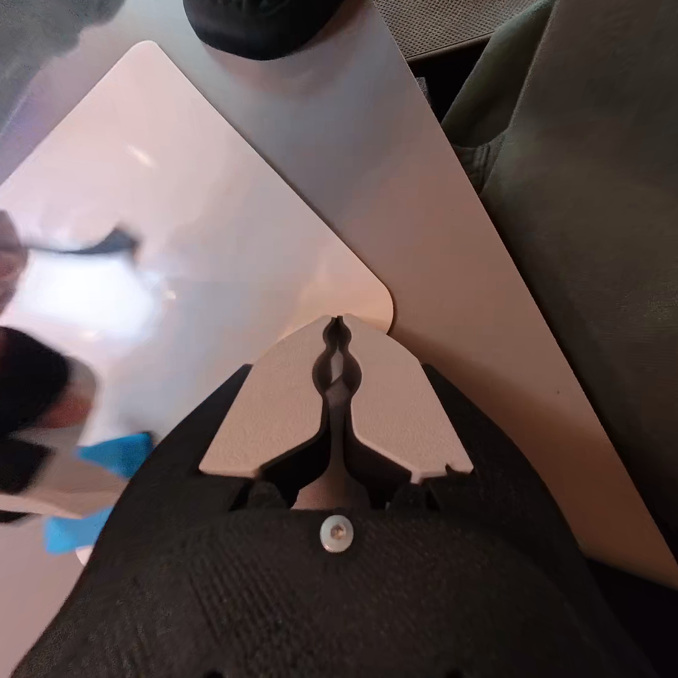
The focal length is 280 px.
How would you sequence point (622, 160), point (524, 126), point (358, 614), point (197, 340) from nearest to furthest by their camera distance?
point (358, 614) → point (622, 160) → point (524, 126) → point (197, 340)

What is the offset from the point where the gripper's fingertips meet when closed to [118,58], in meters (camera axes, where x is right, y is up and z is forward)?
(-0.187, 0.228, 0.096)

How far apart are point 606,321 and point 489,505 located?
95mm

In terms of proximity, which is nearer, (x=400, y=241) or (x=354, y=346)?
(x=354, y=346)

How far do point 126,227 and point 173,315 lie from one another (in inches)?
3.27

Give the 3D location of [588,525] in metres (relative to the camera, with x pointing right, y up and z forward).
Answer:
(0.096, -0.072, 0.110)

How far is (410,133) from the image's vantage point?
159mm

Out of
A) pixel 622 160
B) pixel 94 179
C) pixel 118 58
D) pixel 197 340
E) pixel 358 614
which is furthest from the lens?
pixel 118 58

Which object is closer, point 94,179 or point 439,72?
point 94,179

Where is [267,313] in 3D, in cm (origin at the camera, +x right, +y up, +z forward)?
(-4.1, 1.5, 16.2)

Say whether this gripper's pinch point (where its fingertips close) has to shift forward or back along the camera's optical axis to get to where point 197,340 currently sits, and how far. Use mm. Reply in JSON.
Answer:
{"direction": "forward", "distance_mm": 26}

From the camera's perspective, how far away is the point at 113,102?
0.757 feet

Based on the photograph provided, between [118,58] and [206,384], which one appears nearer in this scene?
[206,384]

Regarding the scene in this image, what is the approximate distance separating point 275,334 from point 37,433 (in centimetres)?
9.8

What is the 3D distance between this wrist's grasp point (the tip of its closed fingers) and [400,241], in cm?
5.4

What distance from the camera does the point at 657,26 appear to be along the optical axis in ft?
0.296

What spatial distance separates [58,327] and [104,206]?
0.307 feet

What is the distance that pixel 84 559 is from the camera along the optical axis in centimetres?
16.5

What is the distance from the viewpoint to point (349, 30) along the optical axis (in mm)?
183

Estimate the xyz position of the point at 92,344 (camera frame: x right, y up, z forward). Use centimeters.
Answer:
(-16.5, -0.4, 19.1)

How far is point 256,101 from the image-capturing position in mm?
192

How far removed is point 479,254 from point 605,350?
6.4 cm

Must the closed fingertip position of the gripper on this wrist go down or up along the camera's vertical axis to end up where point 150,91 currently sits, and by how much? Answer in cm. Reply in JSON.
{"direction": "up", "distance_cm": 18.3}

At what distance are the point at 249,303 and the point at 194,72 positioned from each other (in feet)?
0.630

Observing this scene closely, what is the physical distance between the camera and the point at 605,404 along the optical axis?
0.377 ft

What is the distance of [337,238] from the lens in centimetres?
15.8

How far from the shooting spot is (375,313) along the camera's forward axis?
0.145m
